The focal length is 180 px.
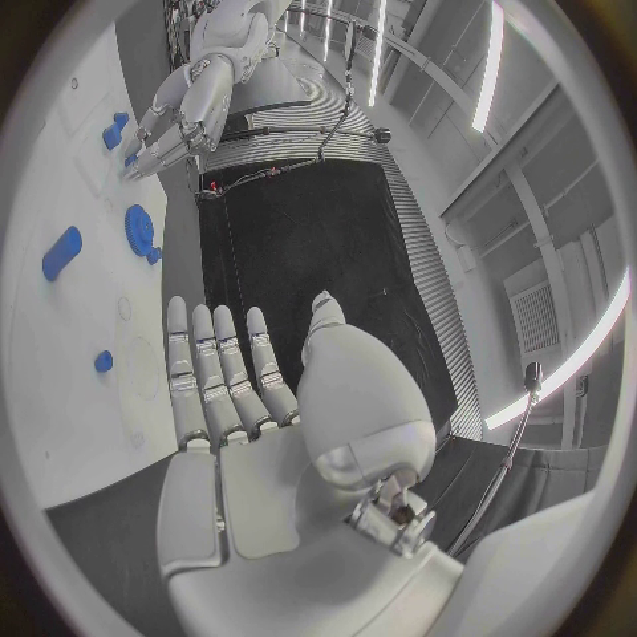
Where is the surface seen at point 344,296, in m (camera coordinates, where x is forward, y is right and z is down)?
(1.060, 0.188, -0.104)

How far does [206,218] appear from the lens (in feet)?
3.01

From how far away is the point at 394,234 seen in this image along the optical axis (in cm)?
127.4

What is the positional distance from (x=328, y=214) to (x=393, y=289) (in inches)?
23.88

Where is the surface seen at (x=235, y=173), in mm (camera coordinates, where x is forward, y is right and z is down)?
(924, -483, -728)

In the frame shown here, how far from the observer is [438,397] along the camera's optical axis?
111.2 cm

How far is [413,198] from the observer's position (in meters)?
1.53

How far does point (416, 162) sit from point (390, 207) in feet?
4.02

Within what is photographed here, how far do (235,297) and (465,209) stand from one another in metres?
2.42

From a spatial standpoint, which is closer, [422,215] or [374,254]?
[374,254]

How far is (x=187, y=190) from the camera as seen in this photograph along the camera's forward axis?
467mm

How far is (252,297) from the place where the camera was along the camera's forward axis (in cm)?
95.1

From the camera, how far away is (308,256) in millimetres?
1044

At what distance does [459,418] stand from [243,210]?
2.18 metres

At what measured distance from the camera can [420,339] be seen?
1156 mm

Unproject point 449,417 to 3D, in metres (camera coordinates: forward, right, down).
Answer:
(1.122, 1.106, 0.644)

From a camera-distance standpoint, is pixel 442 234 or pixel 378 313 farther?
pixel 442 234

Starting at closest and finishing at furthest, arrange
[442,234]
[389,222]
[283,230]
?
1. [283,230]
2. [389,222]
3. [442,234]

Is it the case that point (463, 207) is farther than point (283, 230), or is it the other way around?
point (463, 207)

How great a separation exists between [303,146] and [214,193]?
2.798 ft

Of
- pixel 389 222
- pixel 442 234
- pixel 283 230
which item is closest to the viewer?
pixel 283 230

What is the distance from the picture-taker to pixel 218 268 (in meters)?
0.92

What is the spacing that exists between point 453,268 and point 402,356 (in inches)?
44.23
